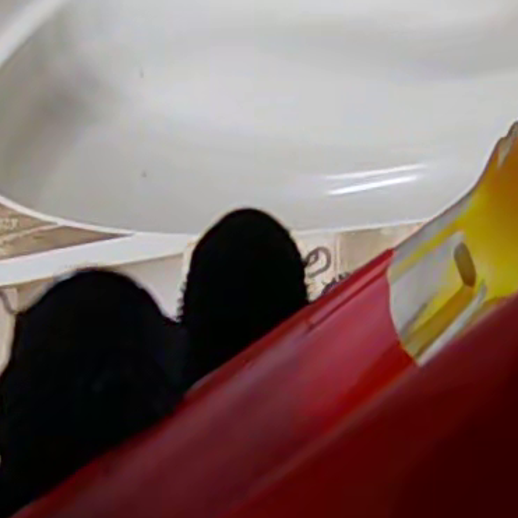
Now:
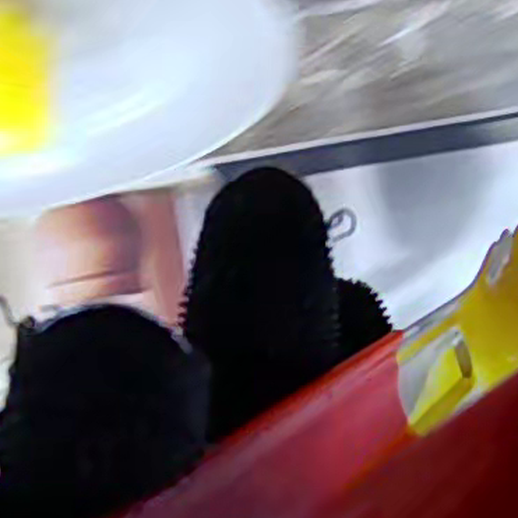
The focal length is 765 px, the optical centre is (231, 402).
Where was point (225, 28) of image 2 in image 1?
out of view
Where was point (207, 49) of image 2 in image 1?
out of view
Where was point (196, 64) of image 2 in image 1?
out of view
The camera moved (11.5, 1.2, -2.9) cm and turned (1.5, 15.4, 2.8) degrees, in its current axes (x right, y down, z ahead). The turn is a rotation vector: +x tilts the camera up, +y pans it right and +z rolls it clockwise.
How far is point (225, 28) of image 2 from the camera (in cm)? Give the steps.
Match in image 1: out of view, so can't triangulate
Depth ≈ 21.4 cm
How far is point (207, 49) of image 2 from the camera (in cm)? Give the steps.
Match in image 1: out of view, so can't triangulate
Depth ≈ 23.4 cm
